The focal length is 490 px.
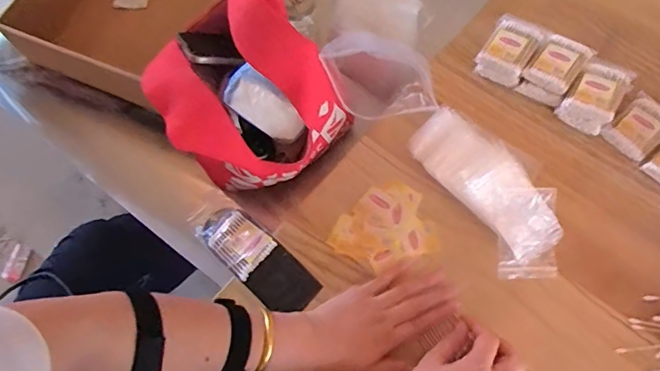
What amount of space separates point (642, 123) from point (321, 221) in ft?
1.358

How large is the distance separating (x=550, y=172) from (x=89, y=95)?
681 mm

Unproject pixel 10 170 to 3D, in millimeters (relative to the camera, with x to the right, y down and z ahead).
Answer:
(-788, -37, 1208)

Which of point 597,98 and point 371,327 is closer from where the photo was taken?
point 371,327

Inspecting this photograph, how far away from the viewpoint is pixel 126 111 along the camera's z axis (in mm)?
774

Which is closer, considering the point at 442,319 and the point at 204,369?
the point at 204,369

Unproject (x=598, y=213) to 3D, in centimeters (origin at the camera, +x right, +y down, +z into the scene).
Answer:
(32.0, 3.3, 58.1)

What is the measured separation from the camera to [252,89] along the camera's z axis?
52.4cm

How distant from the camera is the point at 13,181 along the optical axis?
1223mm

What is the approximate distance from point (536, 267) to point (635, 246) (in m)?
0.123

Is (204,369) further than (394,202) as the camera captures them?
No

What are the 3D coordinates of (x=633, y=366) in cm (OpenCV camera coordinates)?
(31.8, 18.9, 51.0)

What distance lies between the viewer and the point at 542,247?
0.552 metres

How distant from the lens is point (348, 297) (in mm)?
538

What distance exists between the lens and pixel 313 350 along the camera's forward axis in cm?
48.2

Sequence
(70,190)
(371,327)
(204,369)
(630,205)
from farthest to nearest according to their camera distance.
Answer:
(70,190), (630,205), (371,327), (204,369)

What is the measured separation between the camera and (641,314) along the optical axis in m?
0.528

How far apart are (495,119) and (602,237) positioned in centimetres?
19.0

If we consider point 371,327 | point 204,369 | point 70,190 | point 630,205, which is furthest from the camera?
point 70,190

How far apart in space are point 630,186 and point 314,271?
392 millimetres

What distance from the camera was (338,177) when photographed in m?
0.621

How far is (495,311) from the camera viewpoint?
0.567 m

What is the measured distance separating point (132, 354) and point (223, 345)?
7.5 centimetres
